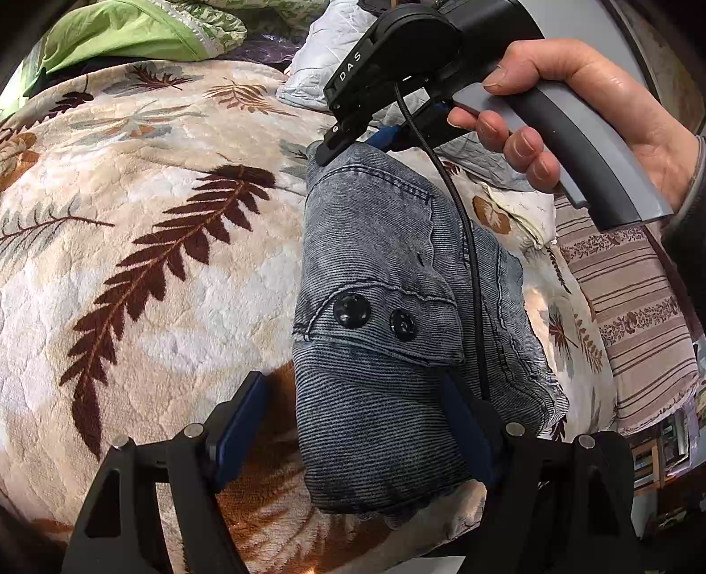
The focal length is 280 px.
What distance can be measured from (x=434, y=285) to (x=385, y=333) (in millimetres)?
44

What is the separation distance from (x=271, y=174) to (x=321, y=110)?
29.3 centimetres

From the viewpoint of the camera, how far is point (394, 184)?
16.5 cm

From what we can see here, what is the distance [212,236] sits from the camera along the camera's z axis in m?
0.148

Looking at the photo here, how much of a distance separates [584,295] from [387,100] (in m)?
0.615

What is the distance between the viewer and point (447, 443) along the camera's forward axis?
0.258 feet

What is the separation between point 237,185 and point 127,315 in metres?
0.129

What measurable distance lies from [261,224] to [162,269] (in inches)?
2.94

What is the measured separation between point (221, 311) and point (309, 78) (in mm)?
434

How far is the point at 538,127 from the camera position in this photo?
87 millimetres

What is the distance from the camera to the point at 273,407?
4.35 inches

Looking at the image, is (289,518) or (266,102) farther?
(266,102)

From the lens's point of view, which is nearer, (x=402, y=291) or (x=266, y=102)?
(x=402, y=291)

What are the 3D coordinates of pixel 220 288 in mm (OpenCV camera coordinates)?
(-69, 0, 132)

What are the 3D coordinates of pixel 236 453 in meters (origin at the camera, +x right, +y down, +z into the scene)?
(-0.037, 0.052, 0.069)

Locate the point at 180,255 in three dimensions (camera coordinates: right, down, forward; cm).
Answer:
(-9.6, -1.9, 13.0)

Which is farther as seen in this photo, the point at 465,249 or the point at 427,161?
the point at 427,161

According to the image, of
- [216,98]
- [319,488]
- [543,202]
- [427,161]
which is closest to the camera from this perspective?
[319,488]

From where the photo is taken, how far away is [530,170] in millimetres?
103

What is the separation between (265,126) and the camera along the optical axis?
277 millimetres

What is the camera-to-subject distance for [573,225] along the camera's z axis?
619 mm

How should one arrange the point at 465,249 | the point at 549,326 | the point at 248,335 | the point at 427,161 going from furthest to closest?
the point at 427,161, the point at 549,326, the point at 465,249, the point at 248,335

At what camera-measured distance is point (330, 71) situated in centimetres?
35.4
